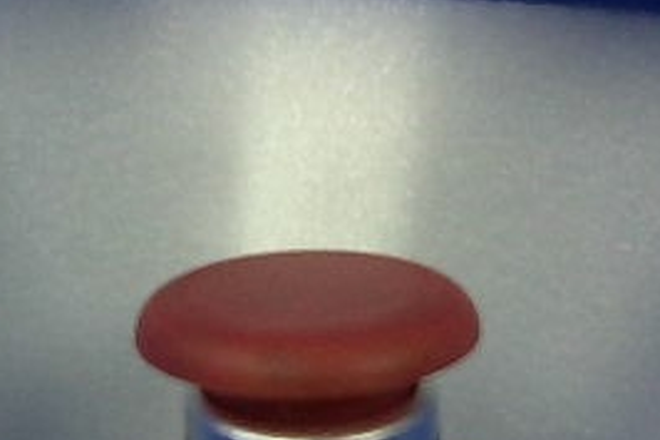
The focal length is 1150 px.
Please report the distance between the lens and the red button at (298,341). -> about 0.134m
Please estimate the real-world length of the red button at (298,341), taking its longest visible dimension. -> about 0.041m
